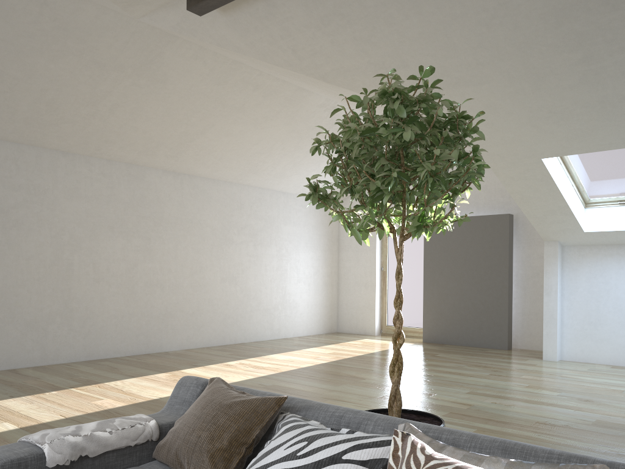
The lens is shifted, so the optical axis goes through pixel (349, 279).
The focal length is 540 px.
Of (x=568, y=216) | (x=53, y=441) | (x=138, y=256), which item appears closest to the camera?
(x=53, y=441)

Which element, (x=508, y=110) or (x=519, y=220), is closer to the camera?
(x=508, y=110)

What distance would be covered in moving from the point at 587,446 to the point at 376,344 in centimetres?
586

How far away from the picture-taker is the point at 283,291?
1026 cm

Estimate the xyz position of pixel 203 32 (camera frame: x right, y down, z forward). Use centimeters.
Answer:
(-143, -241, 528)

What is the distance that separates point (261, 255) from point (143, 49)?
15.0 ft

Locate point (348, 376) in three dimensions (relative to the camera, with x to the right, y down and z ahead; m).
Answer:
(-0.01, 1.14, 6.38)

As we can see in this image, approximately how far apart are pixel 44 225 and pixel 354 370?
4.35m

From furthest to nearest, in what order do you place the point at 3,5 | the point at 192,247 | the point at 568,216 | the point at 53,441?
the point at 192,247, the point at 568,216, the point at 3,5, the point at 53,441

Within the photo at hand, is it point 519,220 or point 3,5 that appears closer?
point 3,5

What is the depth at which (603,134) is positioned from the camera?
5.30 meters

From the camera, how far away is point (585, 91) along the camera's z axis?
4.81 meters

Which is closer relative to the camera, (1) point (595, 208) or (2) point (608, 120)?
(2) point (608, 120)

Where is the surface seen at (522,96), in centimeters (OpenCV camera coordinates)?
(161, -171, 506)

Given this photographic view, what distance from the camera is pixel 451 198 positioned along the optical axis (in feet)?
7.38

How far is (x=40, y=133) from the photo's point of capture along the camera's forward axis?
6.59 meters

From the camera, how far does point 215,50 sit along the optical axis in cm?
593

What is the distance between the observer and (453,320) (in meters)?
9.51

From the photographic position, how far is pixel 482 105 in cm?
533

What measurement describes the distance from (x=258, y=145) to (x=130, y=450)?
6.77 m

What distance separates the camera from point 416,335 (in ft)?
34.6

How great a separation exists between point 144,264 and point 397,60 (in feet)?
16.1

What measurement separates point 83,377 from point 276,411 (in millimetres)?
4998
